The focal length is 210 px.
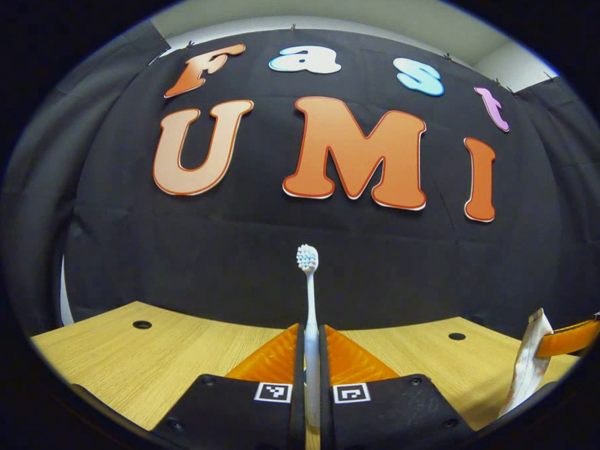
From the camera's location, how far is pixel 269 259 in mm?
524

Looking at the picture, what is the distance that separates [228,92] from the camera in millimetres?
496

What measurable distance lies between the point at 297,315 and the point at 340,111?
0.65 metres

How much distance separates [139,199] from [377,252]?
73.9 cm

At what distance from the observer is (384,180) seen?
49.8 cm

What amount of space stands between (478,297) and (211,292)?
910 mm

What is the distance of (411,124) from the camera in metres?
0.48

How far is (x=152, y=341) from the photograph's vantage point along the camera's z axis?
13.28 inches

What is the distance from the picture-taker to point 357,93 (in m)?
0.48

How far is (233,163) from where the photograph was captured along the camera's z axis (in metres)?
0.51

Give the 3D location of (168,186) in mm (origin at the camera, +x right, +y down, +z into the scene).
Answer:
(-383, -132, 521)

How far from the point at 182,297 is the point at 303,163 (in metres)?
0.57

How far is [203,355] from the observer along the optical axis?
34.4 centimetres

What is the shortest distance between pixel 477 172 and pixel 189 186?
2.845 ft

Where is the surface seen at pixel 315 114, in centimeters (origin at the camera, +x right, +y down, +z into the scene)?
(3.8, -33.2, 48.8)

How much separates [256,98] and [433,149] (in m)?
0.53

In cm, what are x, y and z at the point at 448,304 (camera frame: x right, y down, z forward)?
(49.4, 29.5, 52.7)

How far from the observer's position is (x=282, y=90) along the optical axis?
1.588ft
